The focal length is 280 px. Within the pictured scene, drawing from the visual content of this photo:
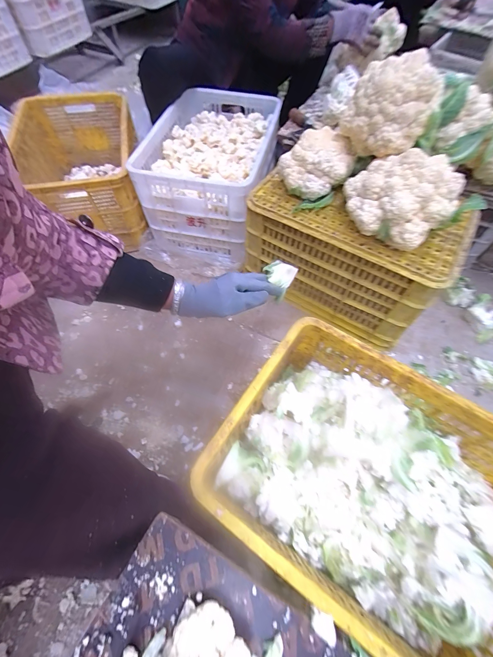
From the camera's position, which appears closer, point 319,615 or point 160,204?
point 319,615

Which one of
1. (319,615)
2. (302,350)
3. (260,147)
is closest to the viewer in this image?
(319,615)

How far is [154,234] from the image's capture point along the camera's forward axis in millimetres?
972

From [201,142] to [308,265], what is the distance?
1.981ft

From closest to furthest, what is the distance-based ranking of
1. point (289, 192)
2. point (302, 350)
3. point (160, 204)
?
1. point (302, 350)
2. point (289, 192)
3. point (160, 204)

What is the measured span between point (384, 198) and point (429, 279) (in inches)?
7.69

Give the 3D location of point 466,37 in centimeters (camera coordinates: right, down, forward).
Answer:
(123.1, -162.7, 157.8)

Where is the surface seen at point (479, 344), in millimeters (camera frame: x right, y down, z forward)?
(701, 48, 851)

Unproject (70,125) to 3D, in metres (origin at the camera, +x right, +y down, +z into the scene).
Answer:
(-0.679, -0.782, 1.088)

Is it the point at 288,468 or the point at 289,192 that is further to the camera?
the point at 289,192

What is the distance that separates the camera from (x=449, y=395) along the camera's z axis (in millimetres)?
470

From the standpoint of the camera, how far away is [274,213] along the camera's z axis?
27.47 inches

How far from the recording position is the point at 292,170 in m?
0.68

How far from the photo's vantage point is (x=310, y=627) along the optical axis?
0.33 m

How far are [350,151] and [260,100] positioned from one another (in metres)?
0.51

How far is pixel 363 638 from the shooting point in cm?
32.7

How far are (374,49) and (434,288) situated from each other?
84.3cm

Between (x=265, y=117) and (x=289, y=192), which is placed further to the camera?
(x=265, y=117)

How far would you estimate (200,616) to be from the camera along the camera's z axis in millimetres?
307

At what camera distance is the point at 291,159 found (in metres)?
0.68

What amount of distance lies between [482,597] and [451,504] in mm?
125

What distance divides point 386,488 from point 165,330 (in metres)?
0.67

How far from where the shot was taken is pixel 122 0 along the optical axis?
1.78 metres
